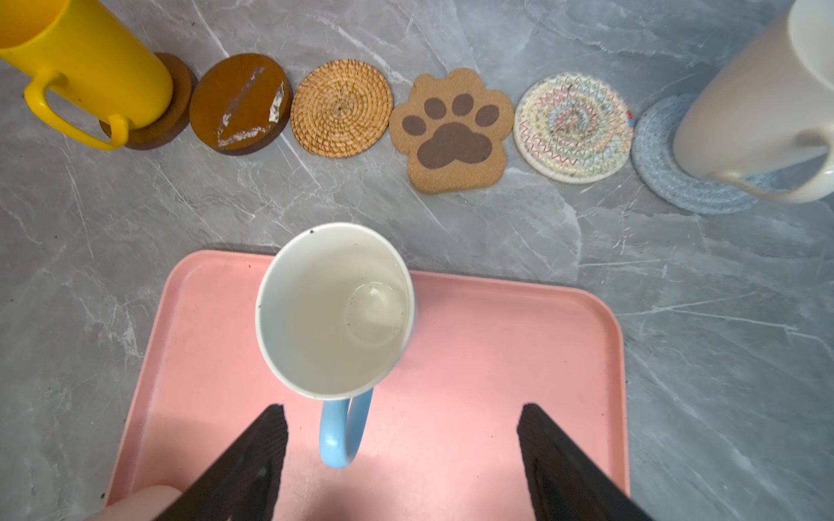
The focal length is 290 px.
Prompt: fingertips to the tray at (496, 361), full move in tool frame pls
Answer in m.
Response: right by 0.073 m, down by 0.088 m, forward by 0.107 m

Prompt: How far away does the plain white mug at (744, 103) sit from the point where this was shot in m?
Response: ~0.181 m

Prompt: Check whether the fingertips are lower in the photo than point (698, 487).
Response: nope

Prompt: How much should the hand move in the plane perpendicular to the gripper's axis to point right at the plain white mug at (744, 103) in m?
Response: right by 0.211 m, up by 0.083 m

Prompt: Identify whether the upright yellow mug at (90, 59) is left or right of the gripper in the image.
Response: left

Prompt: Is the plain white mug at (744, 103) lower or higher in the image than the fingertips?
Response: higher

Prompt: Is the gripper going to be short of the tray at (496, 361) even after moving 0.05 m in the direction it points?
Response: yep

